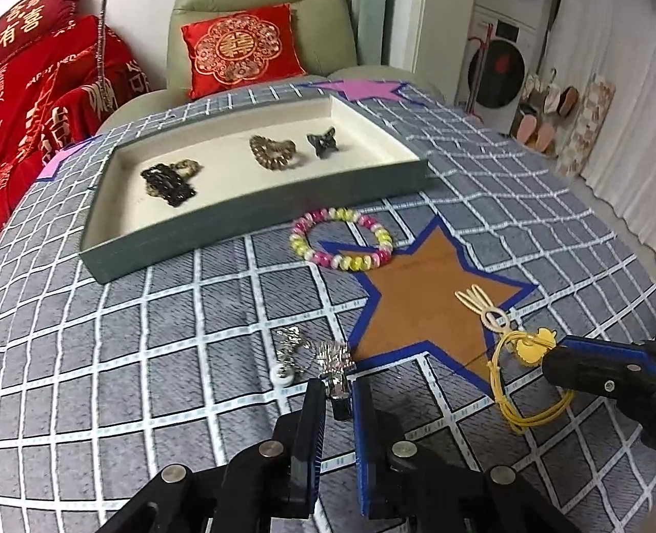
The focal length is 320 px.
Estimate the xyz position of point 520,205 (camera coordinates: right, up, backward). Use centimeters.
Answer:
(20.0, 7.0, -28.5)

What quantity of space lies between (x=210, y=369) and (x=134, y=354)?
0.178 feet

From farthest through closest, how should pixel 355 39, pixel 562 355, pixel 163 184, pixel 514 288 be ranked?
pixel 355 39, pixel 163 184, pixel 514 288, pixel 562 355

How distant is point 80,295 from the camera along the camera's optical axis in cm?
19.7

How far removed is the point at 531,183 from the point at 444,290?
0.246 metres

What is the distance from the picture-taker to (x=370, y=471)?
0.068m

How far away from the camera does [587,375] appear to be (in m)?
0.098

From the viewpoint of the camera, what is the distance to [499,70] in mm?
1457

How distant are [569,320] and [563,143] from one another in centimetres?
227.0

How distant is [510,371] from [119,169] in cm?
42.7

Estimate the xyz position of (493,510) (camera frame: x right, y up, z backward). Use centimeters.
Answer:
(3.8, -5.5, -4.9)

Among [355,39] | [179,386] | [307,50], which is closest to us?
[179,386]

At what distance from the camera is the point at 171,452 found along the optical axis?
0.127m

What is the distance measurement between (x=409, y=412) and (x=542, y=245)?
0.674 feet

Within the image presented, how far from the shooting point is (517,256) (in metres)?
0.229

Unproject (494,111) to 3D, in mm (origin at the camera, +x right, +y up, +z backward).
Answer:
(1054, 1048, -1685)

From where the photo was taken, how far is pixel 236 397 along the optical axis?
149mm

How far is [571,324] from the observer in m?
0.182

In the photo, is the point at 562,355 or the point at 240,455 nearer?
the point at 240,455

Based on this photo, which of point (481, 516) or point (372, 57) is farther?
point (372, 57)

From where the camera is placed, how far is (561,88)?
1438 millimetres
